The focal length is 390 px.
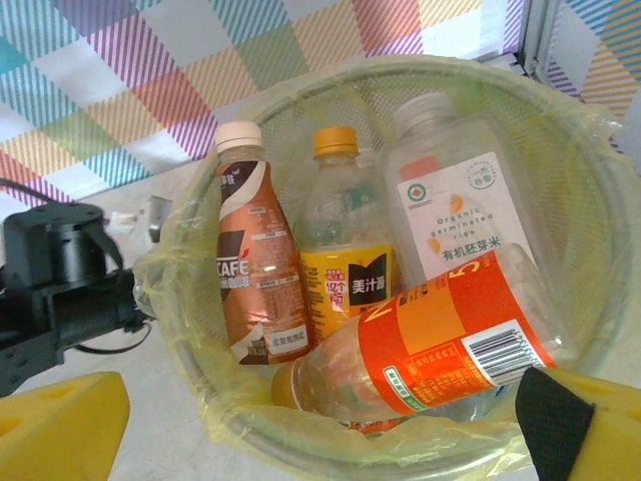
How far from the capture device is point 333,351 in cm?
21.1

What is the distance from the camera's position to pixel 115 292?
0.35m

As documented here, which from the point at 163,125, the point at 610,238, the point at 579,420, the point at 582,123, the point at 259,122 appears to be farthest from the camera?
the point at 163,125

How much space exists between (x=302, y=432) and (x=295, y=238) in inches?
5.08

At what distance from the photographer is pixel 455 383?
0.571 ft

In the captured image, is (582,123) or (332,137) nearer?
(582,123)

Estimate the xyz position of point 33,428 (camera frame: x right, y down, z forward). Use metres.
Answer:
(-0.047, 0.031, 0.065)

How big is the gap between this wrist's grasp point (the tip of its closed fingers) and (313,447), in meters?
0.11

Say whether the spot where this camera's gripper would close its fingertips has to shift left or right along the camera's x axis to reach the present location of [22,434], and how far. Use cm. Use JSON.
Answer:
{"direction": "left", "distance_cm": 4.9}

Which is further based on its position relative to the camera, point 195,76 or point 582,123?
point 195,76

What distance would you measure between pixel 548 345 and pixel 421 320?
0.167ft

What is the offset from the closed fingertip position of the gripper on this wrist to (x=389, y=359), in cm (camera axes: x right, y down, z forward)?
(3.3, 2.0, 9.1)

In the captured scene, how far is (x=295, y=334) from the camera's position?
250 mm

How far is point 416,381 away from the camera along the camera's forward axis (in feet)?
0.59

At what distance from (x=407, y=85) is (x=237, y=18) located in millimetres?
350

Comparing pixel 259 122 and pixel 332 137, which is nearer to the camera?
pixel 332 137

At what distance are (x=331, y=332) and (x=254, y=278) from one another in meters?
0.06

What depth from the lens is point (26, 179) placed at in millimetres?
714

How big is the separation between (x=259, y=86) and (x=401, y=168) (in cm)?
44.5

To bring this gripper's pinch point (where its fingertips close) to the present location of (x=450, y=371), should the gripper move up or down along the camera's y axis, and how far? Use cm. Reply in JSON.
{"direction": "down", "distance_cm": 2.2}

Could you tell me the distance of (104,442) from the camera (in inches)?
3.33

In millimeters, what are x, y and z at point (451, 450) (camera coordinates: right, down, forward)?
(56, 86, 161)

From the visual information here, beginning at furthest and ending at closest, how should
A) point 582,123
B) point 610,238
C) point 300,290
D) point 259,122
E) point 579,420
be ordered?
1. point 259,122
2. point 300,290
3. point 582,123
4. point 610,238
5. point 579,420

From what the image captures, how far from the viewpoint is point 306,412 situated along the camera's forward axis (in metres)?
0.20

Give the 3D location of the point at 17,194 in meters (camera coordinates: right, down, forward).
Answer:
(-0.569, -0.090, 0.743)

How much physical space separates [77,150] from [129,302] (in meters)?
0.45

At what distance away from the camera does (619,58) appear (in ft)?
1.51
